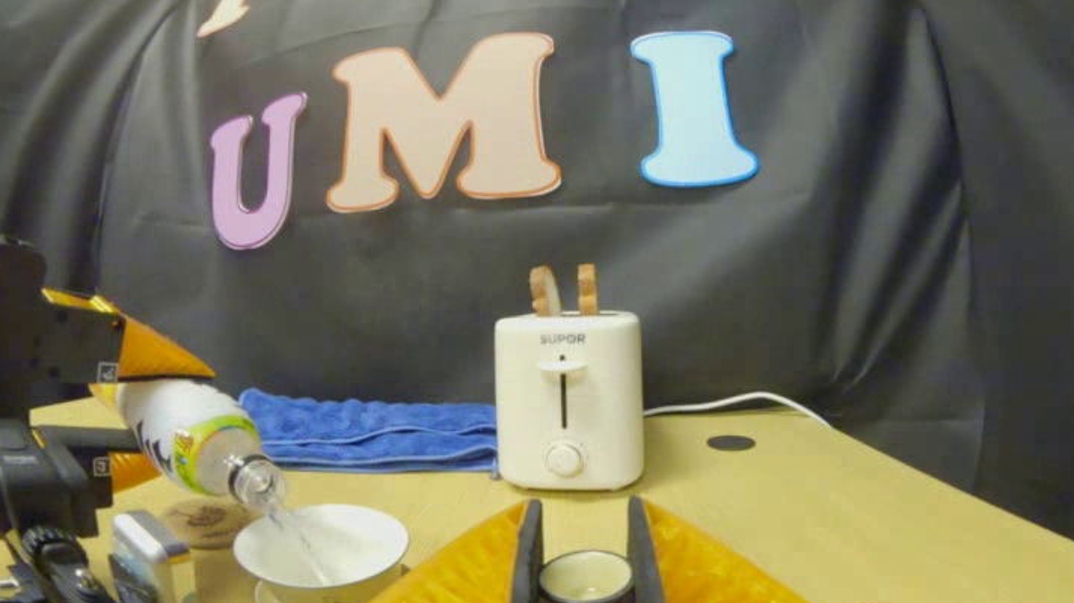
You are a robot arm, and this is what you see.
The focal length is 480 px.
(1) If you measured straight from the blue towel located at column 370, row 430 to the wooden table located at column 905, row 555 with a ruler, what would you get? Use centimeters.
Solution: approx 55.6cm
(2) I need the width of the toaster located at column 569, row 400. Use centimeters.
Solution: The toaster located at column 569, row 400: about 13.3cm.
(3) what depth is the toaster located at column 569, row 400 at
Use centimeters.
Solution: I'd estimate 41.9cm.
